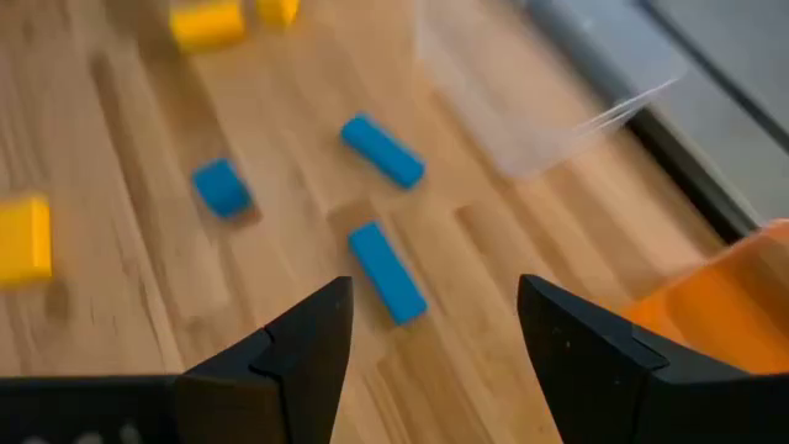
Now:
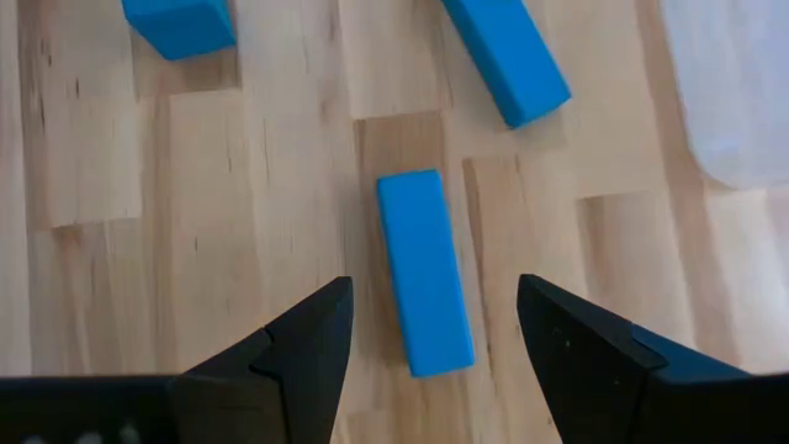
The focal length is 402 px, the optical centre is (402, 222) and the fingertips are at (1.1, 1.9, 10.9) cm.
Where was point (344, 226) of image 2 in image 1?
[338, 268]
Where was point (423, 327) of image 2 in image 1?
[395, 295]
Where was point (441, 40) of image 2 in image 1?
[356, 164]
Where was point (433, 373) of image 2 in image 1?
[409, 317]
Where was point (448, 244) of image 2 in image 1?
[394, 256]
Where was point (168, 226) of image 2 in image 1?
[246, 302]
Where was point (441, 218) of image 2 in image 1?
[385, 242]
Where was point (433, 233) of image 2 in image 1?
[384, 250]
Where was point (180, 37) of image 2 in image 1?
[226, 201]
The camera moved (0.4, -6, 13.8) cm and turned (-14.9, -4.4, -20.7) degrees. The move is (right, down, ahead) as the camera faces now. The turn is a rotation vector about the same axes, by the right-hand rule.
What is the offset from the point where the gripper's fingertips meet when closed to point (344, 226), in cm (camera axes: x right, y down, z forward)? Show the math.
In image 1: (338, 268)
Lens distortion: small
Corrected for the turn = (338, 268) rotated by (14.9, 4.4, 20.7) degrees = (375, 145)
Parallax in y = 145 - 226 = -81 px
Pixels from centre = 145 - 222 = -77 px
Depth = (focal length * move down - pixels from centre * move ahead) / parallax = (402 * (-6) - (-77) * 13.8) / (-81) = (-2412 - (-1062.6)) / (-81) = -1349.4 / (-81) = 16.7 cm
Right of the camera = (x - centre x) * depth / focal length = (344 - 402) * 16.7 / 402 = -2.4 cm
Down from the camera = (y - centre y) * depth / focal length = (226 - 222) * 16.7 / 402 = 0.2 cm
Offset = (right, down, depth) - fingertips = (-2.4, 0.2, 16.7) - (1.1, 1.9, 10.9) = (-3.5, -1.7, 5.8) cm
Between the fingers? no
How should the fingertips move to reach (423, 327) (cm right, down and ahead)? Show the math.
In image 1: (395, 295)
Lens distortion: small
Corrected for the turn = (395, 295) rotated by (14.9, 4.4, 20.7) degrees = (419, 190)
Parallax in y = 190 - 327 = -137 px
Pixels from centre = 190 - 222 = -32 px
Depth = (focal length * move down - pixels from centre * move ahead) / parallax = (402 * (-6) - (-32) * 13.8) / (-137) = (-2412 - (-441.6)) / (-137) = -1970.4 / (-137) = 14.4 cm
Right of the camera = (x - centre x) * depth / focal length = (423 - 402) * 14.4 / 402 = 0.8 cm
Down from the camera = (y - centre y) * depth / focal length = (327 - 222) * 14.4 / 402 = 3.8 cm
Offset = (right, down, depth) - fingertips = (0.8, 3.8, 14.4) - (1.1, 1.9, 10.9) = (-0.3, 1.9, 3.5) cm
Between the fingers? no
